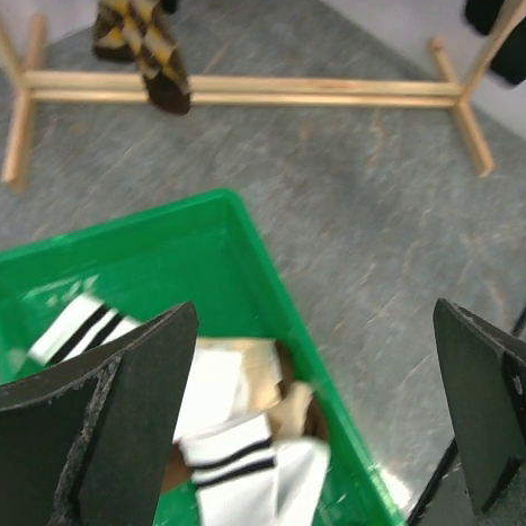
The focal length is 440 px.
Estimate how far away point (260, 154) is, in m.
0.58
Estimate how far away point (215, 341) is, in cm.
43.8
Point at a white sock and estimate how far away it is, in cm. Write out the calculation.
Location: (231, 458)
Edge pixels: (197, 488), (274, 467)
Apparent size = sqrt((274 - 197)^2 + (488 - 467)^2) = 80 px
Actual size ≈ 6.7 cm
Depth = focal length * actual size / apparent size = 440 * 6.7 / 80 = 36.9 cm
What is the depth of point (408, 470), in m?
0.44
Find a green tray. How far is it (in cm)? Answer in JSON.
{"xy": [194, 249], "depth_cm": 49.2}
